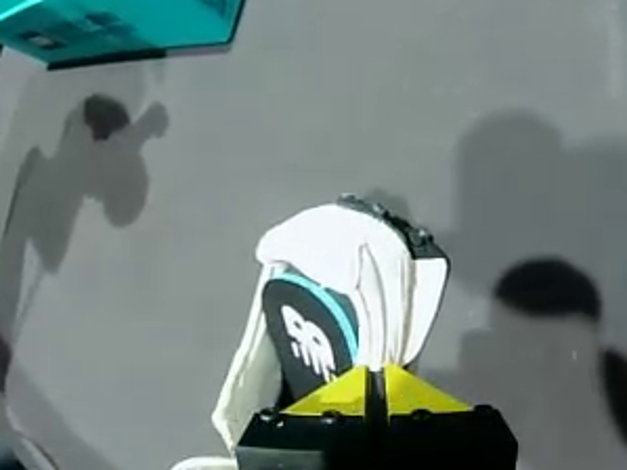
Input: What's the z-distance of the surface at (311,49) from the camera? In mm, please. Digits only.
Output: 340
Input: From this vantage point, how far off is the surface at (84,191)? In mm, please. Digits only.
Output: 462
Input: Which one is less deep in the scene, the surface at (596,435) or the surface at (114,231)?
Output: surface at (596,435)
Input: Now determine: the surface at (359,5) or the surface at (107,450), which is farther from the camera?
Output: surface at (107,450)
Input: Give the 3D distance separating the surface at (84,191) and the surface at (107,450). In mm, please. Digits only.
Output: 293
